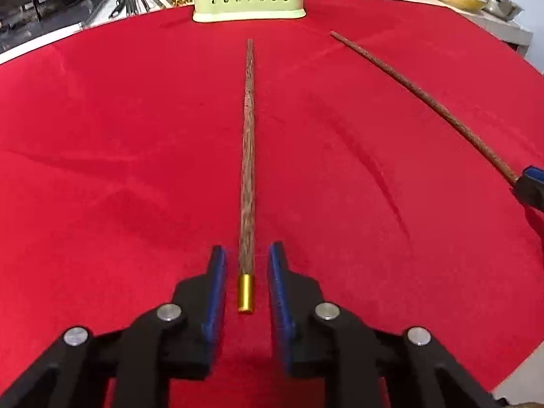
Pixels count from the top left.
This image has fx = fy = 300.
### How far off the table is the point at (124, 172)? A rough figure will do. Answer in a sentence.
Its height is 0 mm.

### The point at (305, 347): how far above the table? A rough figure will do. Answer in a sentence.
Its height is 47 mm.

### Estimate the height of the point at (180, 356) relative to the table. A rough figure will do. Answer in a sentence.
Its height is 50 mm.

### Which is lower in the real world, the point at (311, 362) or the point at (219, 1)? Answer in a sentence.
It's the point at (219, 1).

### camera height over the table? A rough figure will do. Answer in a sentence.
It's 124 mm up.

